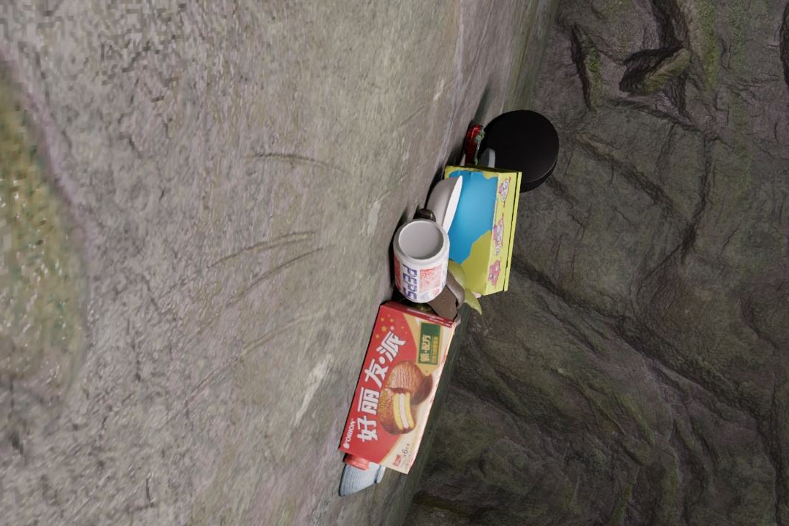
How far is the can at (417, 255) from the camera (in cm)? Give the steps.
Endpoints: (420, 218), (420, 303)
Physical size ≈ 12.3 cm
Size in pixels = 303 - 218 = 85 px
Focal length ≈ 670 px
Distance = focal length · physical size / size in pixels = 670 · 12.3 / 85 = 97.0 cm
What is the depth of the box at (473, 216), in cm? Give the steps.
Endpoints: (484, 167), (474, 293)
Physical size ≈ 22.6 cm
Size in pixels = √((484 - 474)² + (293 - 167)²) = 126 px
Distance = focal length · physical size / size in pixels = 670 · 22.6 / 126 = 120.2 cm
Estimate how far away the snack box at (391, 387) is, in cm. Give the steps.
Endpoints: (415, 308), (365, 469)
Physical size ≈ 25.6 cm
Size in pixels = √((415 - 365)² + (469 - 308)²) = 169 px
Distance = focal length · physical size / size in pixels = 670 · 25.6 / 169 = 101.5 cm
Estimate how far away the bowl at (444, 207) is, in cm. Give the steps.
Endpoints: (459, 176), (445, 230)
Physical size ≈ 9.3 cm
Size in pixels = √((459 - 445)² + (230 - 176)²) = 56 px
Distance = focal length · physical size / size in pixels = 670 · 9.3 / 56 = 111.3 cm
